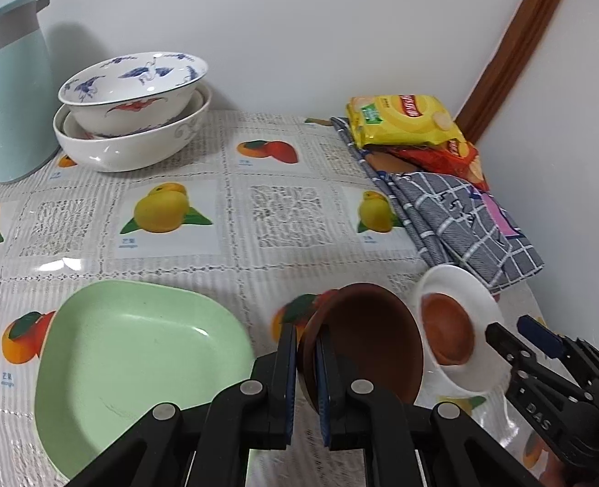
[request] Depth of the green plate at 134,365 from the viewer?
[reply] about 15.5 centimeters
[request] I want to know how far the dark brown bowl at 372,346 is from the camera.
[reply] about 13.5 centimeters
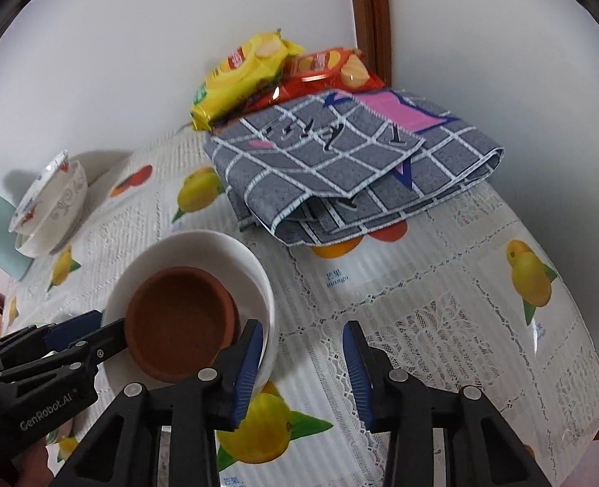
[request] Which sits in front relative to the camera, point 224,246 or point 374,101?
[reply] point 224,246
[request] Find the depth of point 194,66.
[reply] about 34.2 centimeters
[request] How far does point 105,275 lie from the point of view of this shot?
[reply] about 22.5 centimeters
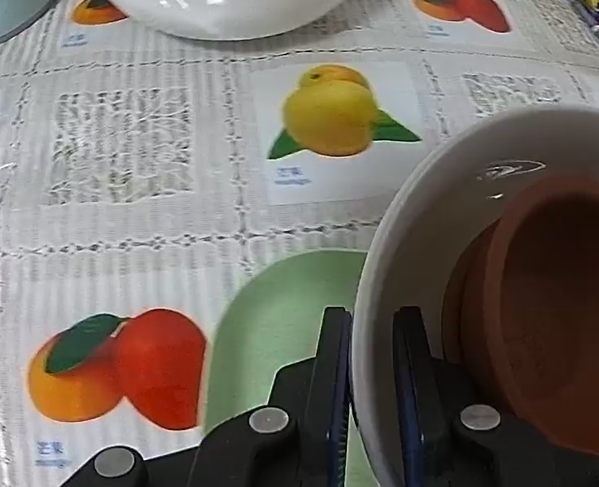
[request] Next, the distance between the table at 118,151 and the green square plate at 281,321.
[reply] about 12.7 centimeters
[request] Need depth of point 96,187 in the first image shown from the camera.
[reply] about 24.4 centimeters
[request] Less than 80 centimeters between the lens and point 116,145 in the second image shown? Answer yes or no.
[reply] yes
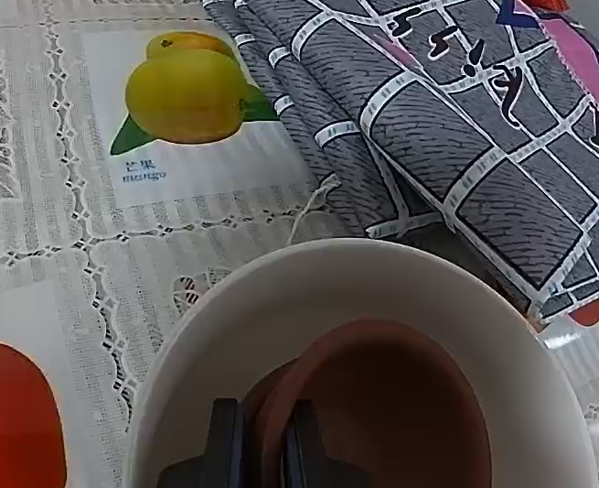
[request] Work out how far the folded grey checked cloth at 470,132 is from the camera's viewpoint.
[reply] about 18.5 centimeters
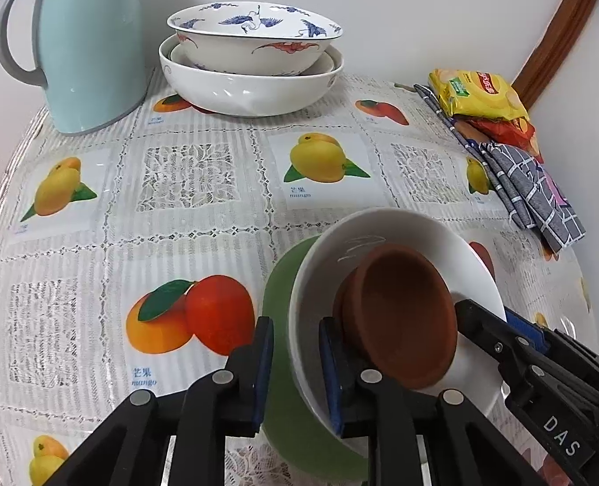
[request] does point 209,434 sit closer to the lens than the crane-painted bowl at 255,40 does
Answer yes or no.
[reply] yes
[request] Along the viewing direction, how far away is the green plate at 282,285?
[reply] about 13.0 centimeters
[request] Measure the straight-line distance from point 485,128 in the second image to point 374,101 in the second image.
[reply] about 20.2 centimeters
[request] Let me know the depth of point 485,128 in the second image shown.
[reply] about 28.0 centimeters
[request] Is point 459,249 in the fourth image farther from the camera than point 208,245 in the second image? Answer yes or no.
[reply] yes
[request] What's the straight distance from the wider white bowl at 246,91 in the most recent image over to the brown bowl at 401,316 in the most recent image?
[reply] about 19.8 centimeters
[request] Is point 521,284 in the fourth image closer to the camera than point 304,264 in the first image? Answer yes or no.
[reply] yes
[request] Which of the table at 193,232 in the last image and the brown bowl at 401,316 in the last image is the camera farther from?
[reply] the table
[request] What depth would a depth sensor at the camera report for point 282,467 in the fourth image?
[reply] about 10.3 centimeters
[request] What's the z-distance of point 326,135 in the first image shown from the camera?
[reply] about 43.4 centimeters
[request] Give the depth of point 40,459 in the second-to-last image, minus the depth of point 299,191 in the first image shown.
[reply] -18.4 centimeters
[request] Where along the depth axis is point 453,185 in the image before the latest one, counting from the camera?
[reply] about 17.8 centimeters
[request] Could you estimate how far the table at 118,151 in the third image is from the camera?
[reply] about 24.5 centimeters
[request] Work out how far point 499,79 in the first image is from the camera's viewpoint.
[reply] about 43.8 centimeters
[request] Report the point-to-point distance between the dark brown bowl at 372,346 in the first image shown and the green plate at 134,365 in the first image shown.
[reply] about 15.5 centimeters
